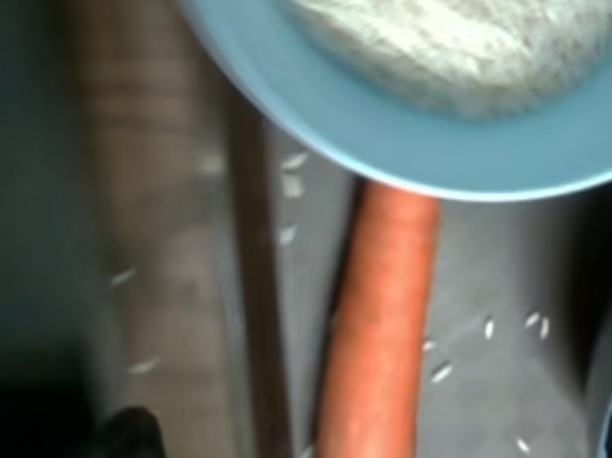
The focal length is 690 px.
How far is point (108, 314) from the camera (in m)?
0.190
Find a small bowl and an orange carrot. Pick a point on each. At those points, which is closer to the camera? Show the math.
Small bowl: pixel (552, 51), depth ~ 15.9 cm
Orange carrot: pixel (379, 370), depth ~ 19.2 cm
Compare the depths: 15.9 < 19.2
Answer: small bowl
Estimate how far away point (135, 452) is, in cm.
8.6
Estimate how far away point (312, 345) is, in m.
0.201
